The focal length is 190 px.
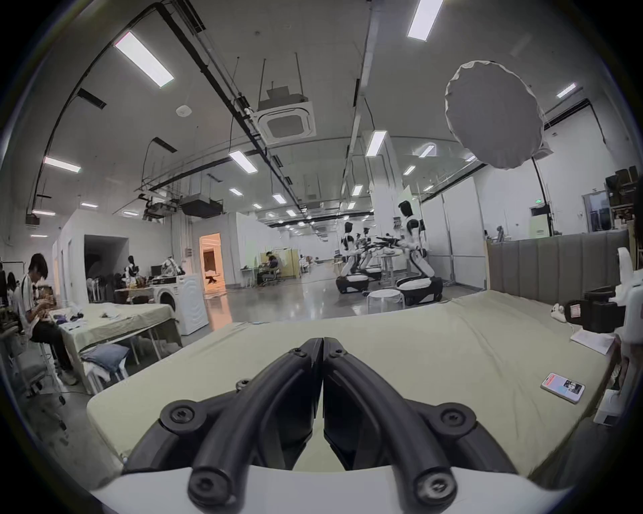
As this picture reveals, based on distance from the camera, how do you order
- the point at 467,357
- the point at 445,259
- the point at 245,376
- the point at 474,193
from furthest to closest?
the point at 445,259
the point at 474,193
the point at 245,376
the point at 467,357

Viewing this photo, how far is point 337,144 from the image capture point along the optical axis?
6588mm

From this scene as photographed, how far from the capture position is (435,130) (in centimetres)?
549.2

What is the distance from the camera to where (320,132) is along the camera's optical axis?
581.7 centimetres

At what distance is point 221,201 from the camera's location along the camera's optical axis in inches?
287.34

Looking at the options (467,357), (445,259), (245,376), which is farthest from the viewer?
(445,259)

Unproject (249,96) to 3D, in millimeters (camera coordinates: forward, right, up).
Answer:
(3675, -1931, 4342)

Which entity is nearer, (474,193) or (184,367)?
(184,367)

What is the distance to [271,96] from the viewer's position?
146.20 inches

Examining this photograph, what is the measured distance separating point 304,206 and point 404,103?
20.561 ft

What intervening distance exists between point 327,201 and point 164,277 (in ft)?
26.648

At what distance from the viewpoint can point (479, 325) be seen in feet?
2.069

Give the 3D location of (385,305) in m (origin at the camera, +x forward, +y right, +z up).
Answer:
(1.603, 0.569, -0.425)

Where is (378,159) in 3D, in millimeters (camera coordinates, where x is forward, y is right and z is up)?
(6173, 2093, 3614)

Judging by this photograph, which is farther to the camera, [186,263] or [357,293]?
[186,263]

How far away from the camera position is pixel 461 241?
2.748m

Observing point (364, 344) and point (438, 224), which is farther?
point (438, 224)

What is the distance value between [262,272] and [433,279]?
20.685 ft

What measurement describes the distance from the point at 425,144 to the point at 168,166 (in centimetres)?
1074.1

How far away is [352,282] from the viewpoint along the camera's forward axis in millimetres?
4032

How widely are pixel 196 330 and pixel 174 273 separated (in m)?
0.891

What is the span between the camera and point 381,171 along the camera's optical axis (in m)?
6.190

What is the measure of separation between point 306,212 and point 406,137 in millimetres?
5684
